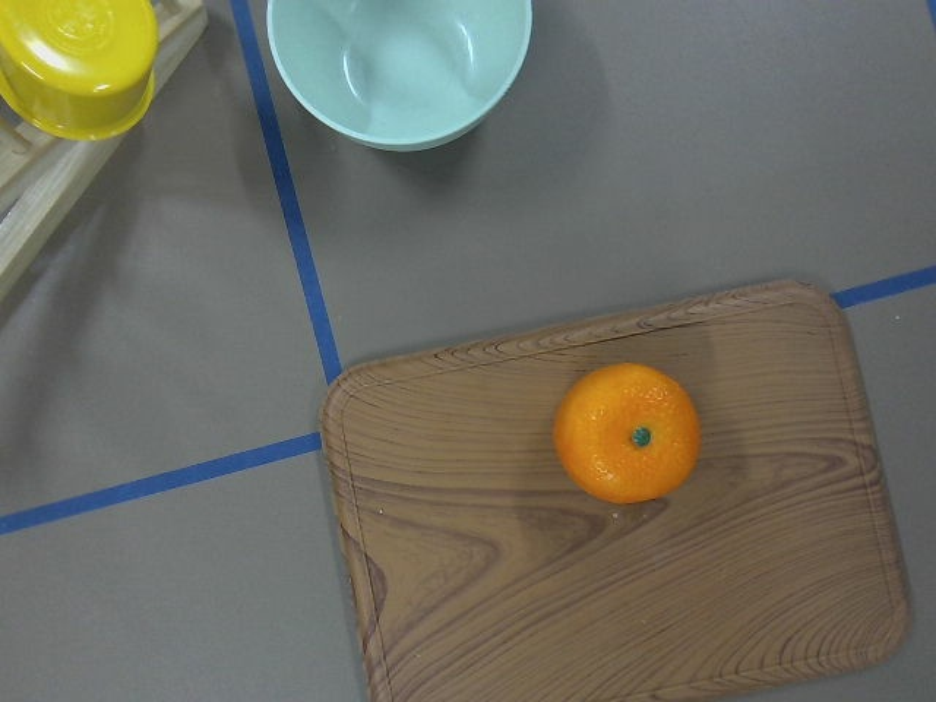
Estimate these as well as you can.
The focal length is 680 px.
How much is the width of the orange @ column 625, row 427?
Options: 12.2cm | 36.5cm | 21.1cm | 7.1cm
7.1cm
